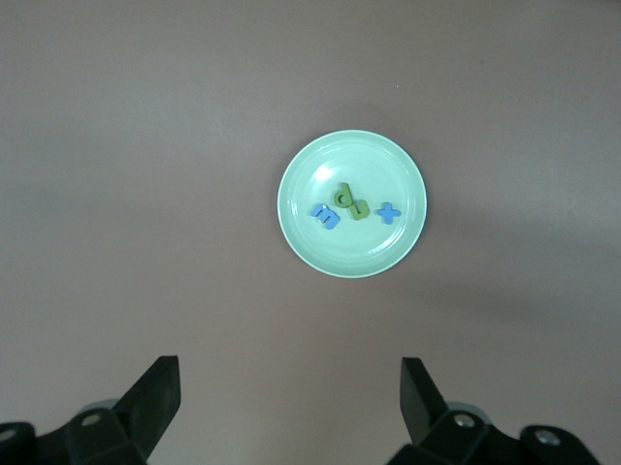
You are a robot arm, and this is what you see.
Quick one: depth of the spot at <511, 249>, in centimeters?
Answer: The camera is 52.1 cm from the spot at <511, 249>.
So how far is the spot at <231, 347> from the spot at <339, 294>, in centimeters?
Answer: About 19.1 cm.
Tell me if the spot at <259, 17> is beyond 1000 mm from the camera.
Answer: No.
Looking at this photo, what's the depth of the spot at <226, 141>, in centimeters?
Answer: Close to 53.6 cm.
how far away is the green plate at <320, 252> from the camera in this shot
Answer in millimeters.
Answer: Looks like 536 mm.
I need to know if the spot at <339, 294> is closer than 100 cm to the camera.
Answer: Yes.
